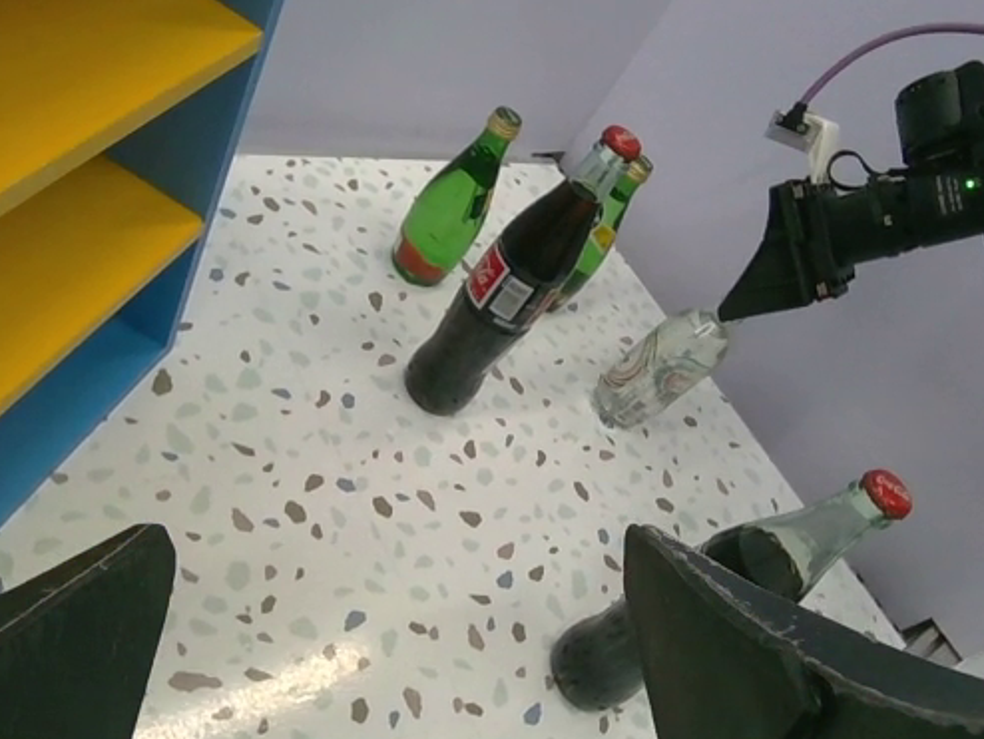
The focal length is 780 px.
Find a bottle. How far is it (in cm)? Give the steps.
Position in the image: (445, 222)
Edge pixels: (409, 279), (510, 110)
Size in pixels = sqrt((510 - 409)^2 + (279 - 110)^2) = 197 px
Physical size: about 18.7 cm
Distance from the camera = focal length * physical size / size in pixels = 780 * 18.7 / 197 = 74.0 cm
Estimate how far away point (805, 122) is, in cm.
60.4
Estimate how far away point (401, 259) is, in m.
0.758
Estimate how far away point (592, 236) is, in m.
0.756
